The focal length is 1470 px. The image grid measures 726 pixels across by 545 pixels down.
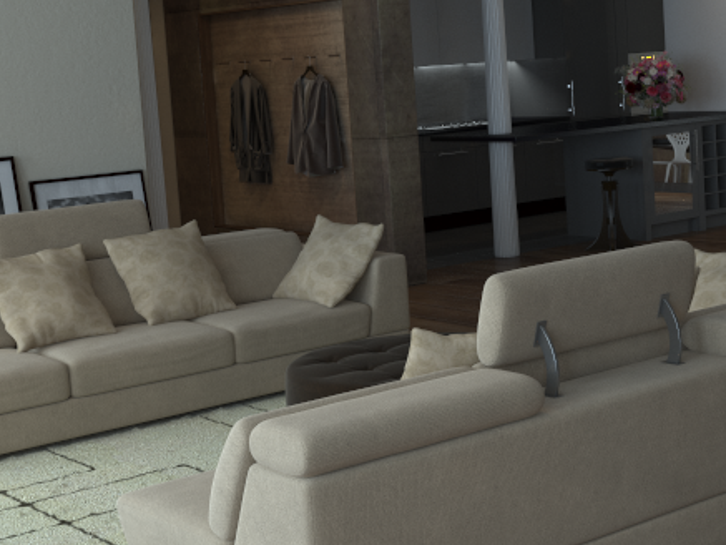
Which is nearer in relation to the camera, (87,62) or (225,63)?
(87,62)

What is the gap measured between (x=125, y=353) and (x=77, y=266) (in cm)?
64

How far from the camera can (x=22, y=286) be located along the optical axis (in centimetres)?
662

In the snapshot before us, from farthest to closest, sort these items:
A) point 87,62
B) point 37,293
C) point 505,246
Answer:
point 505,246 > point 87,62 > point 37,293

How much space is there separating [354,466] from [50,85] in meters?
5.46

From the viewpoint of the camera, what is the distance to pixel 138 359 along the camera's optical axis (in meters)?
6.46

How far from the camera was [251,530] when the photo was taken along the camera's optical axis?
3.66 m

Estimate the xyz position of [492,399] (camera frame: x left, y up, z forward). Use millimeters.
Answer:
(-330, -322, 3743)

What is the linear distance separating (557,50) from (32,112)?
22.2ft

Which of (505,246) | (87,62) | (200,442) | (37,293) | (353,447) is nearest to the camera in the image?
(353,447)

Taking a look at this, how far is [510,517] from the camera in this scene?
380cm

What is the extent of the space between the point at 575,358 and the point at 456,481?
747 millimetres

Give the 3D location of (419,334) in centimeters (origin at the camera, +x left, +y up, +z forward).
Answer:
(-16, -17, 409)

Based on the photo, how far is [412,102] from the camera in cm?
999

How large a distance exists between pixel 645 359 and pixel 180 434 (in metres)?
2.54

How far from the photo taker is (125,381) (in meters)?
6.43

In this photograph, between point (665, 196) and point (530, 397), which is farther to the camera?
point (665, 196)

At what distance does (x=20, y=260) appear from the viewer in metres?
6.76

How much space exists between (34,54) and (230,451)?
17.2ft

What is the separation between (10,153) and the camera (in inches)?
330

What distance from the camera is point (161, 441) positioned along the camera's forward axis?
627 cm

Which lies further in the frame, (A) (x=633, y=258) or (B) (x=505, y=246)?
(B) (x=505, y=246)

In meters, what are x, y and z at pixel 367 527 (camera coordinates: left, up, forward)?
(-0.01, -0.60, 3.53)
